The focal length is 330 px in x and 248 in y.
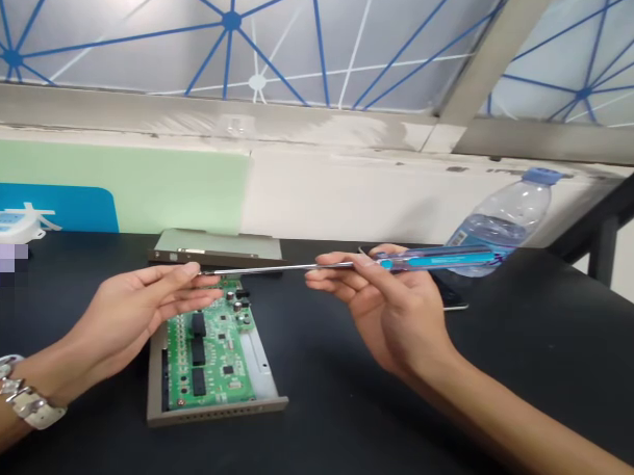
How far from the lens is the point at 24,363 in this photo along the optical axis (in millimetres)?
172

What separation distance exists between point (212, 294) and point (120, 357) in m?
0.093

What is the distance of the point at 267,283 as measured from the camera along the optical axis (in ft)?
1.339

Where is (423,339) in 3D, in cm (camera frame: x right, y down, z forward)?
(6.8, 9.2, 25.8)

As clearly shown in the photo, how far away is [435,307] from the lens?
28.0 centimetres

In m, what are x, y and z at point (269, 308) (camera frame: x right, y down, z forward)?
(-0.056, 0.104, 0.370)

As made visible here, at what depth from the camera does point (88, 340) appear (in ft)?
0.638

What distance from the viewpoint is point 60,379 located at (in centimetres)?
18.0

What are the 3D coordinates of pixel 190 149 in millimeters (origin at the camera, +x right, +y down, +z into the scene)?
(-161, -150, 388)

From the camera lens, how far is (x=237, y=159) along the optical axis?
1.365ft

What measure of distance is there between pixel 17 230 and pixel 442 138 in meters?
0.632

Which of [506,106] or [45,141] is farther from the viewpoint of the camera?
[506,106]

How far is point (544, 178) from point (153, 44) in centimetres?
50.2

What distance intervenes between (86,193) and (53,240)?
0.326 feet

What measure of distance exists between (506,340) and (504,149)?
0.448 m

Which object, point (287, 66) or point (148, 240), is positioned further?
point (148, 240)

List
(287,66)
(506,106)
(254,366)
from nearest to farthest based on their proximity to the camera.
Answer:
(254,366), (287,66), (506,106)

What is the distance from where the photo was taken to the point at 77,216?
40.5 centimetres

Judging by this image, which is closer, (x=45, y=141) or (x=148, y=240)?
(x=45, y=141)

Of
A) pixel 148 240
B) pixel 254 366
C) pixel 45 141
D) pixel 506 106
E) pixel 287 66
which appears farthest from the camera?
pixel 506 106

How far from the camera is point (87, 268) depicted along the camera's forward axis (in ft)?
1.289

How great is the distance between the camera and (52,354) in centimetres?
18.1

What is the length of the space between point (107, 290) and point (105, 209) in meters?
0.243
